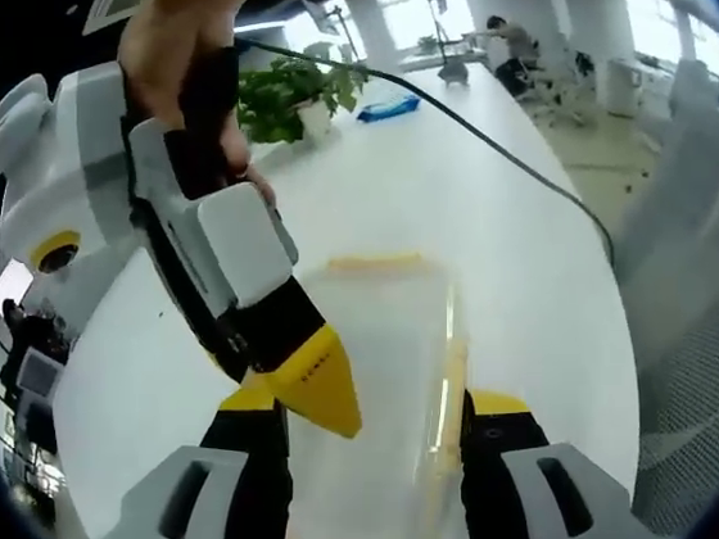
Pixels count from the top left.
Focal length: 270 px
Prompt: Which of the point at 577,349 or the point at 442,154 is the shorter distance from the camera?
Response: The closer one is the point at 577,349.

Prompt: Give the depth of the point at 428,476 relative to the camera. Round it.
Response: Around 13 cm.

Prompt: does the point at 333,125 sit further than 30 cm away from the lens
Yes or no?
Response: Yes.

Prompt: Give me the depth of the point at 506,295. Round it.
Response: It's about 20 cm away.

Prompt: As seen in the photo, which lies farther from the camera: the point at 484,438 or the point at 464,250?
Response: It's the point at 464,250.

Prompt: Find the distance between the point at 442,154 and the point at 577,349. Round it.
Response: approx 36 cm

